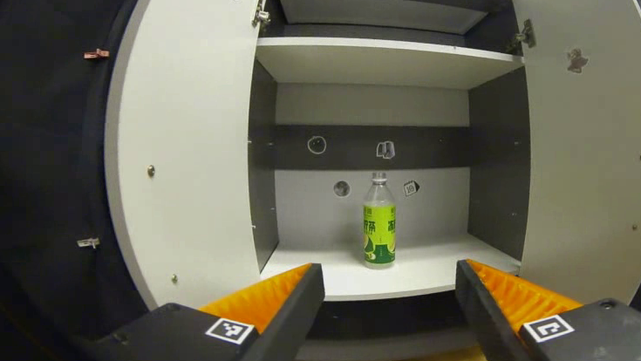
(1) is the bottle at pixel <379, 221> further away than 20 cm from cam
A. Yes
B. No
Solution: A
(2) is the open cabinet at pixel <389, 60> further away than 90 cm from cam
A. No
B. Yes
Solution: A
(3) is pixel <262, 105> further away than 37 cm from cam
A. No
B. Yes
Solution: B
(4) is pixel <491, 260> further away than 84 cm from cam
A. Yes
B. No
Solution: B
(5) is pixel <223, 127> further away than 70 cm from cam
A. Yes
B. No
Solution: B
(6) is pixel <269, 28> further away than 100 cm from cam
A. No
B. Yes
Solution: A
